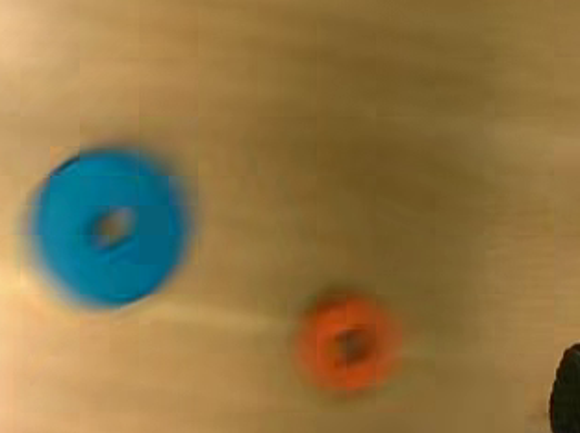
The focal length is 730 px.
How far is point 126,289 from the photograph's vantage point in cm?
30.2

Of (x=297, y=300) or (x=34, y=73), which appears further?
(x=297, y=300)

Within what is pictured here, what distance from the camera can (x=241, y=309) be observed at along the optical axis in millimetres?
334

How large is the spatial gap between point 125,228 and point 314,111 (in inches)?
4.21

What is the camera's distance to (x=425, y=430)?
0.36 m

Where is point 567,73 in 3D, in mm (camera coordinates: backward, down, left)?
(-385, -75, -142)

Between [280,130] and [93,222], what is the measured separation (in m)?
0.10

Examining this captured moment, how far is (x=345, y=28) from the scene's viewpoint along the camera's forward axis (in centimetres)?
35.1

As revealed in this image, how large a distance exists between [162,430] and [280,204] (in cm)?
11.3

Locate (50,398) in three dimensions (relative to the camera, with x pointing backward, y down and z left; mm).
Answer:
(-310, 78, 103)

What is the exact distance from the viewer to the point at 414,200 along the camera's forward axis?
14.14 inches

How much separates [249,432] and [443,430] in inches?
3.69

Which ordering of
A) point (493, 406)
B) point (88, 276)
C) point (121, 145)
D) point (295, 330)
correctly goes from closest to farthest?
point (88, 276), point (121, 145), point (295, 330), point (493, 406)

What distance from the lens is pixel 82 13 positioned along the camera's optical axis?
31.4 centimetres

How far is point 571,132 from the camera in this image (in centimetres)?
38.5

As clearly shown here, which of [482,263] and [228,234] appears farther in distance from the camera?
[482,263]

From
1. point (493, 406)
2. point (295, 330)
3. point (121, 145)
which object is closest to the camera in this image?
point (121, 145)

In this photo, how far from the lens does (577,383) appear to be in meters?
0.08

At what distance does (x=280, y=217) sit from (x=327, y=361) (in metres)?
0.07

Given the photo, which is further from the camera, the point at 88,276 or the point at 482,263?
the point at 482,263

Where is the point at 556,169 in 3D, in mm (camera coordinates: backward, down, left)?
(-382, -25, -133)

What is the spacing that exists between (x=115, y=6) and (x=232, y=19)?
0.180ft

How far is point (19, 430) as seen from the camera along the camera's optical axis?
0.31 m
